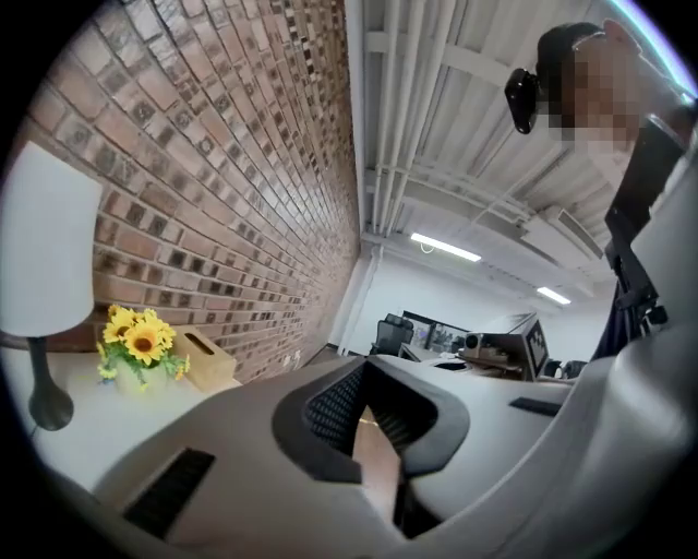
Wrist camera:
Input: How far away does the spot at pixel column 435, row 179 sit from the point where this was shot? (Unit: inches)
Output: It's 68.2 in away.
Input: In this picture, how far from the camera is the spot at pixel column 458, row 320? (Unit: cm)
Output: The camera is 331.7 cm from the spot at pixel column 458, row 320.
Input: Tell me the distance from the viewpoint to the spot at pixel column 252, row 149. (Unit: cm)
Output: It's 42.9 cm away.
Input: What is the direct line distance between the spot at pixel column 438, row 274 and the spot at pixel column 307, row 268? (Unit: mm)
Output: Best guess: 3195 mm.
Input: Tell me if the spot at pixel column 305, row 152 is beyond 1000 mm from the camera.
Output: no
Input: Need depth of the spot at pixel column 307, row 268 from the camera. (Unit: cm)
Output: Around 125.3 cm.
